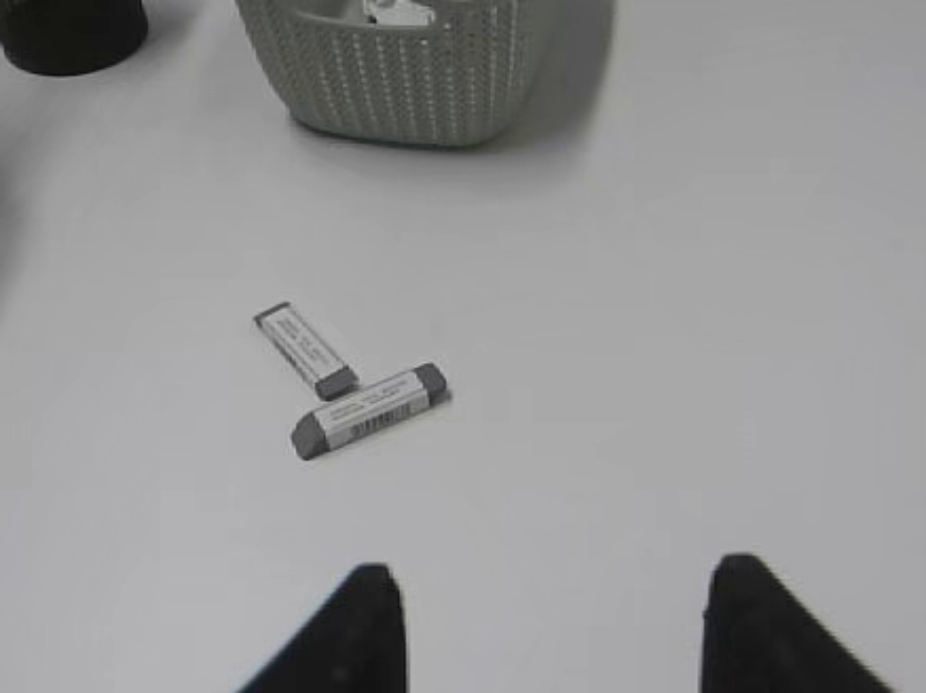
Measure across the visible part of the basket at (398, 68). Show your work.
Real size ~ 14.0 cm
Opposite edges: (254, 49), (546, 49)
Size in pixels = 546 - 254 = 292 px
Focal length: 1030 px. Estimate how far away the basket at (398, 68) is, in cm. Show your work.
Depth = focal length * real size / size in pixels = 1030 * 14.0 / 292 = 49.4 cm
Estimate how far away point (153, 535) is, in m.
0.387
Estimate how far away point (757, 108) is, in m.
0.559
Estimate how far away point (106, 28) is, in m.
0.554
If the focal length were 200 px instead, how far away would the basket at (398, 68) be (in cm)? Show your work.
Depth = focal length * real size / size in pixels = 200 * 14.0 / 292 = 9.6 cm
